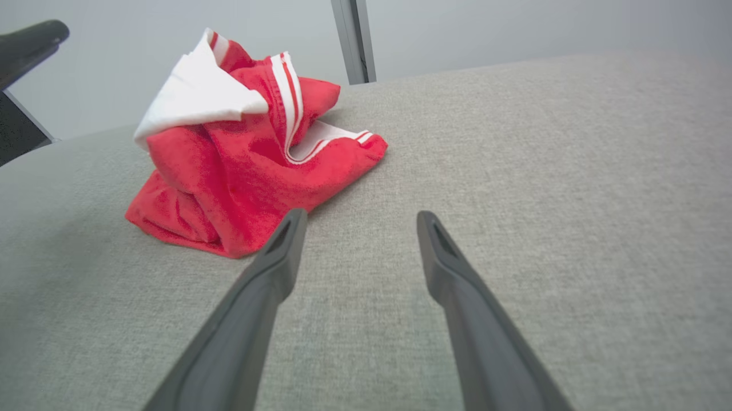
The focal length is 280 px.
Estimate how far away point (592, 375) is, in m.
0.100
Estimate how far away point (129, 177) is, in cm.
26.1
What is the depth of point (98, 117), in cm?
75.7
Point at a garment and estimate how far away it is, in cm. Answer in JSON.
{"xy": [253, 161], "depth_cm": 15.7}
